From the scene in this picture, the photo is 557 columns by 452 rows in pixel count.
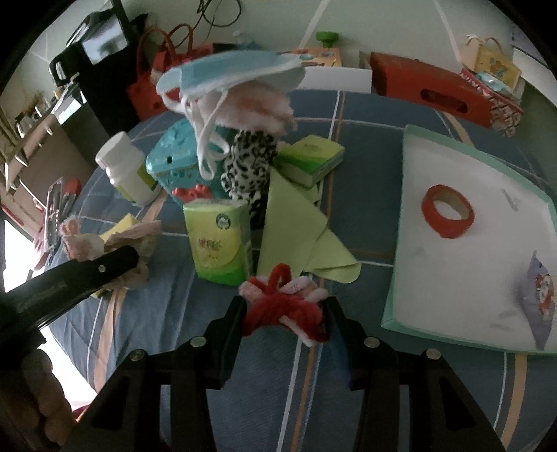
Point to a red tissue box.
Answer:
[432,87]

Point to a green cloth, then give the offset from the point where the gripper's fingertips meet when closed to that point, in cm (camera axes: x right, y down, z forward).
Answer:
(296, 229), offset (1.0, -4.9, 3.3)

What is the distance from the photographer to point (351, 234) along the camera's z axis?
0.177 m

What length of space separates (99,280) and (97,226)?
23.4cm

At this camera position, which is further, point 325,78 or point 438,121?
point 325,78

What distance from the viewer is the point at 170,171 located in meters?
0.152

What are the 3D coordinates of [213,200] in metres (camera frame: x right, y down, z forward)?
(-0.050, -0.033, 0.150)

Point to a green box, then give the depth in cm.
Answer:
(313, 156), 19.3 cm

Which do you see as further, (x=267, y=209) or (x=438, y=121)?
(x=438, y=121)

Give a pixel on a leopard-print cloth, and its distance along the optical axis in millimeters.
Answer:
(249, 167), 140 millimeters

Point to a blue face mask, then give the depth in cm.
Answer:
(236,70), 10.5 cm

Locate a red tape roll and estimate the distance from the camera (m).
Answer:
[449, 212], 0.167 m

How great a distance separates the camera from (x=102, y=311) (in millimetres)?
178

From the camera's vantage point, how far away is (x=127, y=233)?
0.433 ft

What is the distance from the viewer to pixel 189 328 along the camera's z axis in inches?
6.24

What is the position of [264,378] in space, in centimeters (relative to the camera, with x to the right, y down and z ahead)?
(-1.2, 9.6, 13.3)

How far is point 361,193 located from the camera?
7.72 inches

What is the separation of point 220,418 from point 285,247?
146 millimetres

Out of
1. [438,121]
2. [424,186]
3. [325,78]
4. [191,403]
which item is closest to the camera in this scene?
[191,403]

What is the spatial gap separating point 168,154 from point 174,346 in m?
0.161

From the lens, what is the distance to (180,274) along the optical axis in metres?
0.185

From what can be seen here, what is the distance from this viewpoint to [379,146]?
0.227 m

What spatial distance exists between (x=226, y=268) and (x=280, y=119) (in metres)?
0.118
